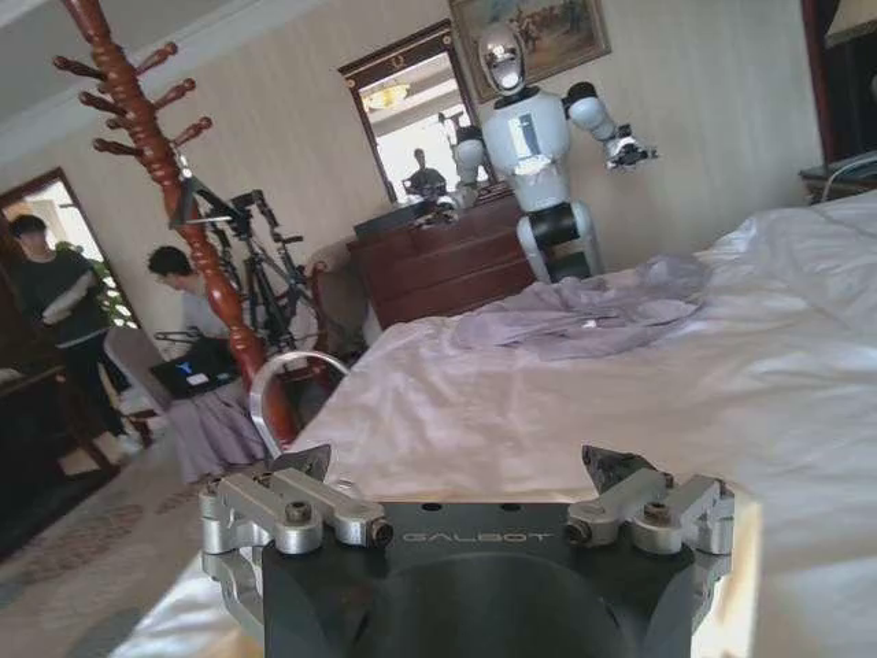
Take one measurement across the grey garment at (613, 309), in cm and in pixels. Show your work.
True span ≈ 59.9 cm
Edge pixels: (456, 344), (703, 290)
Span in pixels = √((703 - 456)² + (344 - 290)²) = 253 px
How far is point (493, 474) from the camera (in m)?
0.770
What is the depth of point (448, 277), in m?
3.244
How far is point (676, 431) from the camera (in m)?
0.715
